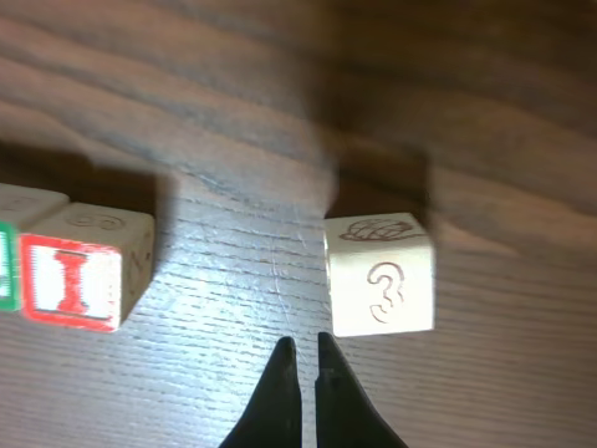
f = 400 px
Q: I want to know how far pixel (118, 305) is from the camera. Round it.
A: ~12 centimetres.
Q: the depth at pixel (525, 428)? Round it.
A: ~18 centimetres.
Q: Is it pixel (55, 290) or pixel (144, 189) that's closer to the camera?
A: Pixel (55, 290).
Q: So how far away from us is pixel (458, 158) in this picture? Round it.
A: ~14 centimetres.
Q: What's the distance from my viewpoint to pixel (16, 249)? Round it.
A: ~12 centimetres.
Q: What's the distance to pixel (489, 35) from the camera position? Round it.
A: ~13 centimetres.
